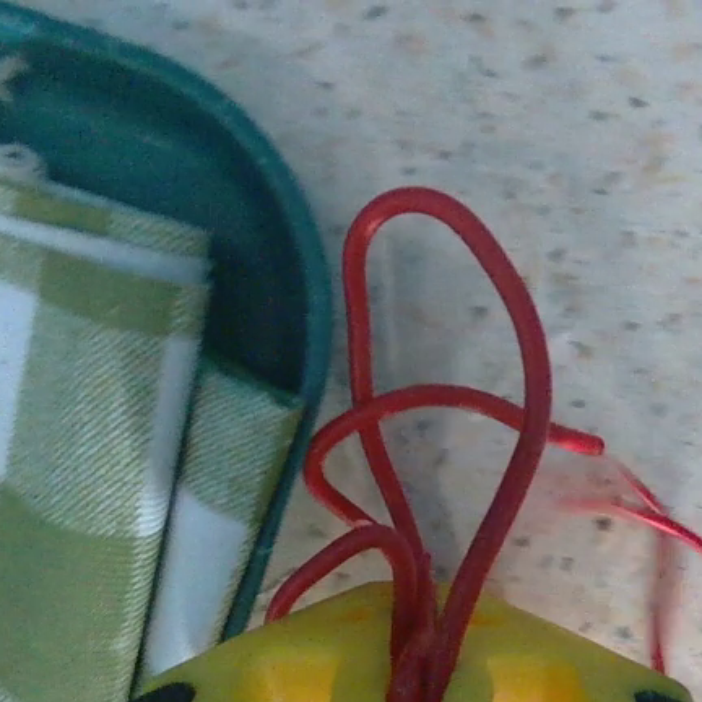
Distance and direction, both horizontal and vertical, from the gripper's aim to the green checked cloth at (x=43, y=307) in m? Just the number. Count right and down as positive.
=> [-0.048, -0.045]
Distance and direction, both horizontal and vertical, from the gripper's aim to the teal tray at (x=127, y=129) in m? Just the number. Count right and down as positive.
=> [-0.041, -0.065]
In the direction the gripper is pointing, how far off is the green checked cloth at (x=43, y=307) in m? Just the number.
=> 0.009
